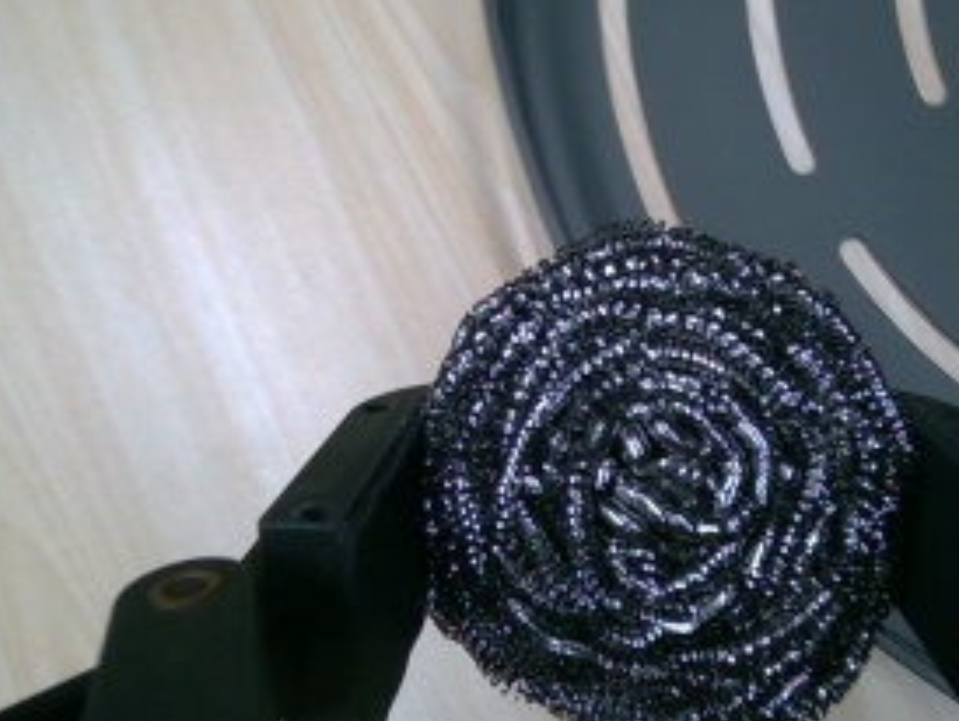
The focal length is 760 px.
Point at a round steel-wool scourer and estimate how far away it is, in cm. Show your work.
Position in the image: (670, 439)
Edge pixels: (428, 453), (894, 527)
Size in the image = sqrt((894 - 428)^2 + (527 - 453)^2) = 472 px
True size: about 5.2 cm
Depth = focal length * true size / size in the image = 760 * 5.2 / 472 = 8.4 cm
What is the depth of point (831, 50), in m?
0.21
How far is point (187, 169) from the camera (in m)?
0.21
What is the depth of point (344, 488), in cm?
7.3
